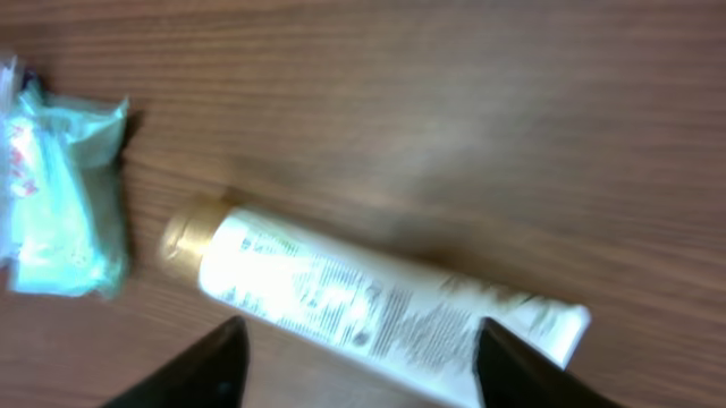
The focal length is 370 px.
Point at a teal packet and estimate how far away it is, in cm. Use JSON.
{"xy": [64, 129], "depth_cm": 21.4}
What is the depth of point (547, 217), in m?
0.19
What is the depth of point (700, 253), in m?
0.18
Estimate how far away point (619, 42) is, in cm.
18.1
